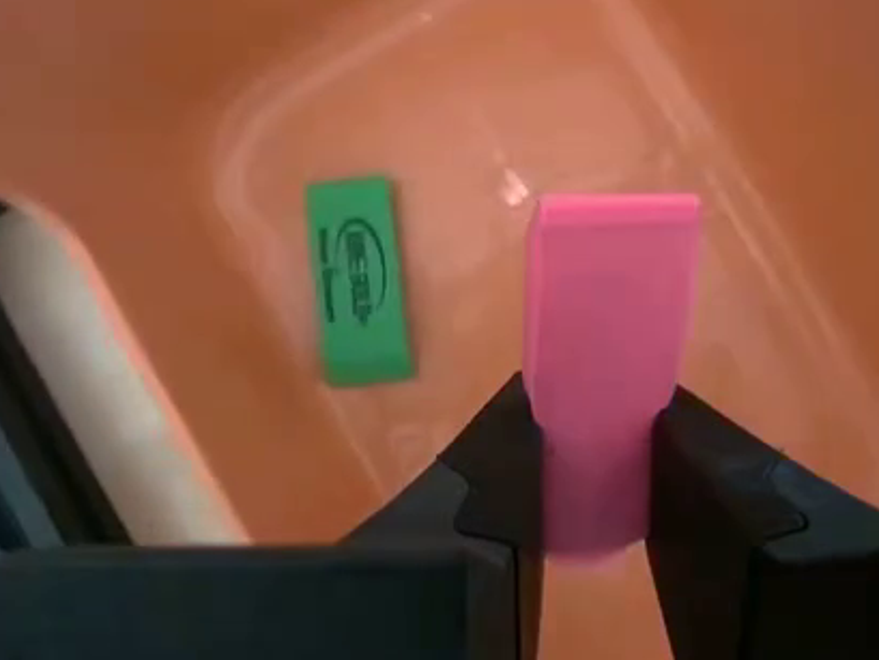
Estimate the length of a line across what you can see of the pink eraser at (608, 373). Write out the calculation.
Real size ≈ 1.8 cm
Edges: (525, 368), (675, 378)
Apparent size = sqrt((675 - 525)^2 + (378 - 368)^2) = 150 px
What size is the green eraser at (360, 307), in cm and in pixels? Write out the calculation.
Real size ≈ 4.8 cm
Edges: (345, 181), (370, 382)
Apparent size = sqrt((370 - 345)^2 + (382 - 181)^2) = 203 px
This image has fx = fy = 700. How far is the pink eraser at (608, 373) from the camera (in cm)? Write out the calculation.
Depth = focal length * real size / apparent size = 700 * 1.8 / 150 = 8.4 cm
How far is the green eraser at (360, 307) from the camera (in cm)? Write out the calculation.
Depth = focal length * real size / apparent size = 700 * 4.8 / 203 = 16.6 cm
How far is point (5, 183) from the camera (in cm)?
11.1
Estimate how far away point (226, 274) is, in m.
0.161
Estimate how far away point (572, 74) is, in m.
0.168
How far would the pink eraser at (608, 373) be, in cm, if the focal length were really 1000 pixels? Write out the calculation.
Depth = focal length * real size / apparent size = 1000 * 1.8 / 150 = 12.0 cm
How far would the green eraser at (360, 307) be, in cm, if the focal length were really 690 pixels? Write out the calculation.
Depth = focal length * real size / apparent size = 690 * 4.8 / 203 = 16.3 cm
